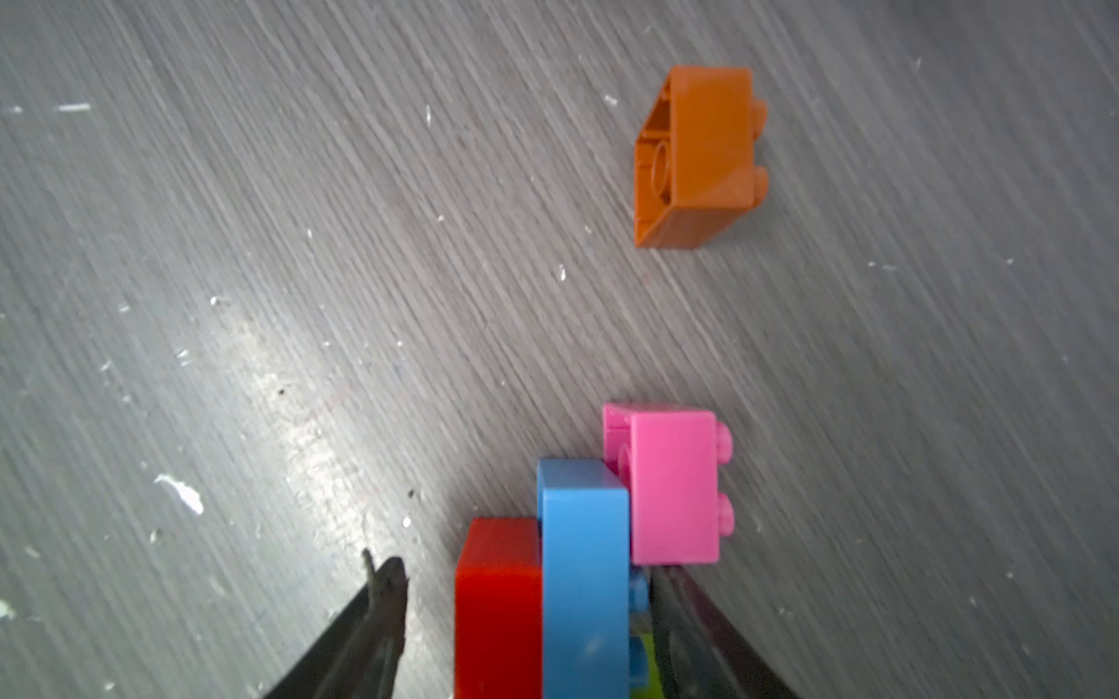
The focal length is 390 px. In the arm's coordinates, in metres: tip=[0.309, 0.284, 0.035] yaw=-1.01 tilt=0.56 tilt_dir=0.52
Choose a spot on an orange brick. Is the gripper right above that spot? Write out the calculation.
Orange brick: at (703, 150)
Where the gripper would land: (547, 575)
Error right in the image ≈ 0.036 m
Error up in the image ≈ 0.094 m
Image right, in the arm's axes = (cos(yaw), sin(yaw)) = (cos(-1.01), sin(-1.01)) = (0.532, -0.847)
Image up, in the arm's axes = (-sin(yaw), cos(yaw)) = (0.847, 0.532)
Move = error right × image right + error up × image up = 0.036 × (0.532, -0.847) + 0.094 × (0.847, 0.532) = (0.099, 0.020) m
Goal = tip + move = (0.309, 0.284) + (0.099, 0.020) = (0.408, 0.304) m
Distance to move = √(0.099² + 0.020²) = 0.101 m
Lined up (within 0.02 m)? 0.101 ≥ 0.02, so no
